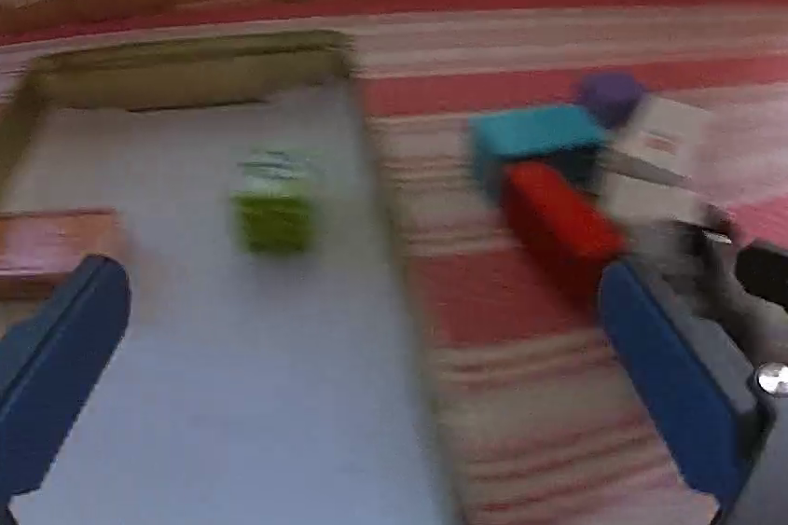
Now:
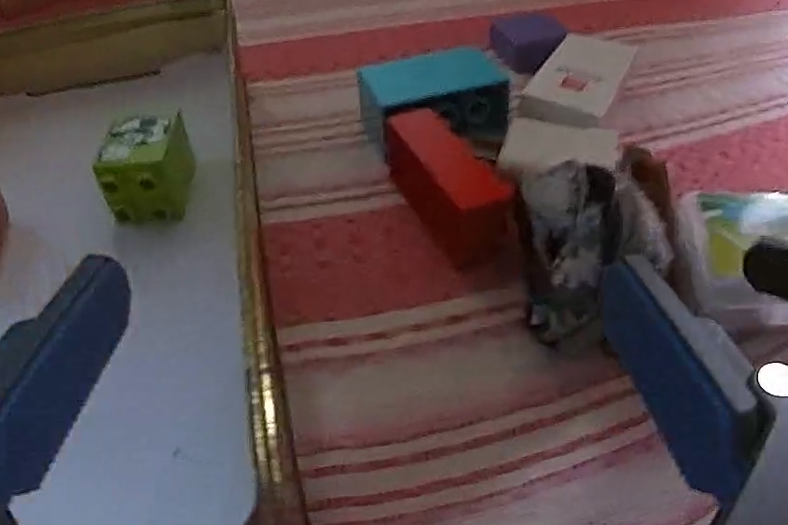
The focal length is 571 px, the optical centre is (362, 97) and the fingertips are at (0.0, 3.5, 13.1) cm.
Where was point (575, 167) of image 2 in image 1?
[665, 222]
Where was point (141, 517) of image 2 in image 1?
out of view
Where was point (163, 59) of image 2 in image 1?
[271, 88]
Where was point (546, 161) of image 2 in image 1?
[640, 215]
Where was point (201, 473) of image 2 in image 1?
[376, 489]
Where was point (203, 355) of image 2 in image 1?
[363, 382]
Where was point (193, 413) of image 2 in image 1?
[360, 434]
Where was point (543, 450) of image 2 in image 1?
[646, 462]
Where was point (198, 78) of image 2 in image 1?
[311, 112]
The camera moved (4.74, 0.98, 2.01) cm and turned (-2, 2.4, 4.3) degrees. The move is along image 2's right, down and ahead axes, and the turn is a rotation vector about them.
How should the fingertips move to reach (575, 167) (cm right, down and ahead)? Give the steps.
Match in image 1: (665, 222)
Lens distortion: too large to triangulate
Depth by eye ≈ 18.9 cm
Right of the camera ≈ 7.5 cm
Down from the camera ≈ 2.5 cm
From the fingertips = (right, down, depth) − fingertips = (7.5, 2.5, 18.9) − (0.0, 3.5, 13.1) = (7.5, -1.0, 5.8) cm
Would closing now pinch that exact spot? no
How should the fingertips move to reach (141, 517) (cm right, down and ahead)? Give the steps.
Match in image 1: out of view, so can't triangulate
Depth by eye ≈ 11.5 cm
Right of the camera ≈ -6.0 cm
Down from the camera ≈ 11.4 cm
From the fingertips = (right, down, depth) − fingertips = (-6.0, 11.4, 11.5) − (0.0, 3.5, 13.1) = (-6.0, 7.9, -1.6) cm
Would closing now pinch that exact spot? no
